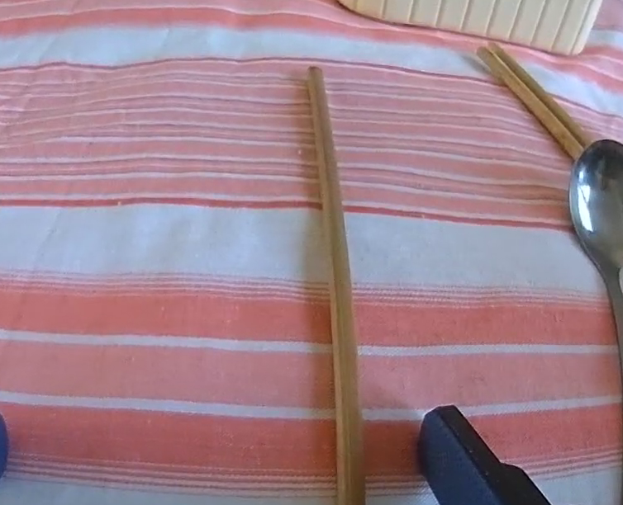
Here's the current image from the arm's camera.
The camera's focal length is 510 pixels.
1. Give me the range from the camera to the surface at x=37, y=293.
~0.120 meters
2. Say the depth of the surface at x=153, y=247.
~0.134 meters
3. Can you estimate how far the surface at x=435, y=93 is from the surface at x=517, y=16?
~0.093 meters
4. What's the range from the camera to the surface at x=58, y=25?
~0.203 meters
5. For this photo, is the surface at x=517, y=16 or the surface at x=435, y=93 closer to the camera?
the surface at x=435, y=93
